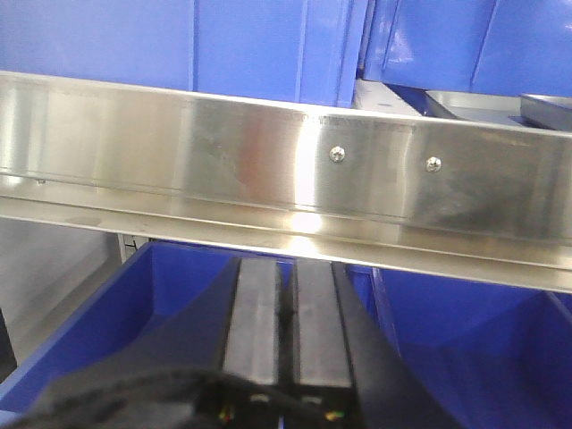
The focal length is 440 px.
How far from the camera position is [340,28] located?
293 millimetres

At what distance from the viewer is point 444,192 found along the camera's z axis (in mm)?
271

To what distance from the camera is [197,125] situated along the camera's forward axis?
0.272 metres

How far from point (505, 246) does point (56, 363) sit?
578 mm

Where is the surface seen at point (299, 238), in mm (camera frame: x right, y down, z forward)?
(16, 29, 287)

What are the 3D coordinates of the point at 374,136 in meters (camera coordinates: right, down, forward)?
(0.059, -0.035, 0.264)

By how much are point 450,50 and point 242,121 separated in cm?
39.5

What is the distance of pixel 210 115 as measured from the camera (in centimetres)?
26.9

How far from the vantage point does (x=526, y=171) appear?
0.261 m

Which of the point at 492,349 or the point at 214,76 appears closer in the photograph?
the point at 214,76

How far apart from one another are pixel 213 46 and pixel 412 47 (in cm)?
34.2

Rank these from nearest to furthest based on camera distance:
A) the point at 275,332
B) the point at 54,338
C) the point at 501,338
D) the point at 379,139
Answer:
1. the point at 275,332
2. the point at 379,139
3. the point at 54,338
4. the point at 501,338

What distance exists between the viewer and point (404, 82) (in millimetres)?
567

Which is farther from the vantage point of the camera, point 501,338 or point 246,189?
point 501,338

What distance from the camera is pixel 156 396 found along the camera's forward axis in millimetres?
61

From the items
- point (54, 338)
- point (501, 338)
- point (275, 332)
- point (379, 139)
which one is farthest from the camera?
point (501, 338)

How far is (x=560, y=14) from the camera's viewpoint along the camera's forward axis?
52.2cm

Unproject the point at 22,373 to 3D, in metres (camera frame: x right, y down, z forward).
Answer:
(-0.309, 0.220, 0.545)

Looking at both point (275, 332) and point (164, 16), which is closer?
point (275, 332)

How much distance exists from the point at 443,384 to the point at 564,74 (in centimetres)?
59.5

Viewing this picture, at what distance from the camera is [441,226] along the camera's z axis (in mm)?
280

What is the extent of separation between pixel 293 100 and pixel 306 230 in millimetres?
93

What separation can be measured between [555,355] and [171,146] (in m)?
0.839
